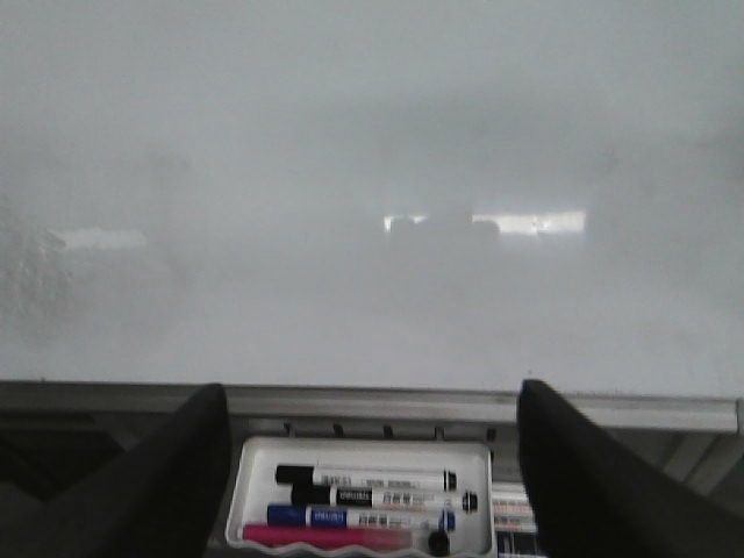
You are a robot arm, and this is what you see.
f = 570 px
What is the Euclidean distance from the gripper fingertips to the whiteboard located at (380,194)?
20.6 cm
